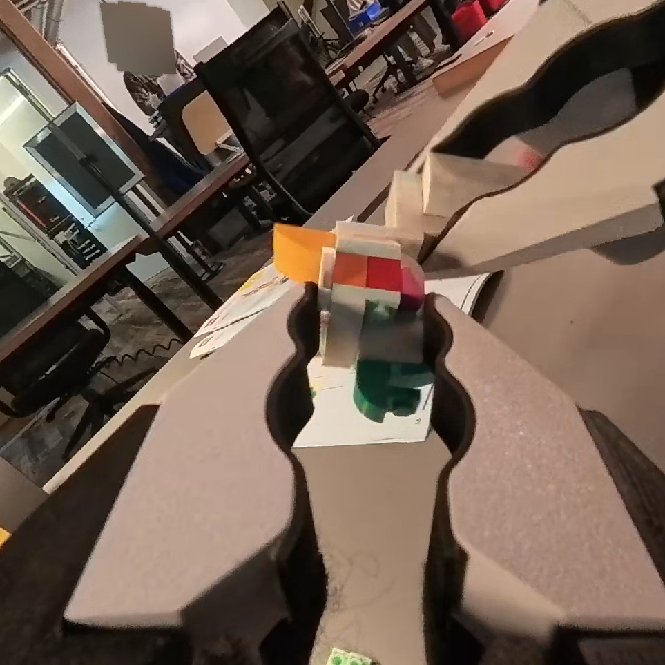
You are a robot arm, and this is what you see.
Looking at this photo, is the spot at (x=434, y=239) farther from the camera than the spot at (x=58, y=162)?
no

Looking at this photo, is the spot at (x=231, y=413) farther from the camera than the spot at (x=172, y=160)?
no

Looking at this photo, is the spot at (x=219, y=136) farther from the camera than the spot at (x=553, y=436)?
yes

